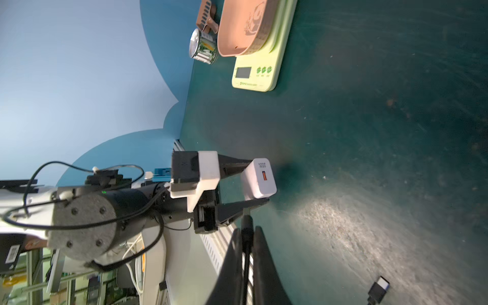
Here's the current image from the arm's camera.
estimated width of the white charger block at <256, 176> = 5 centimeters
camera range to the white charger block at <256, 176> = 23 centimeters
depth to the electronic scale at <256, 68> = 33 centimeters
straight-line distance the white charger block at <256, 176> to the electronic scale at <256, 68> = 20 centimeters
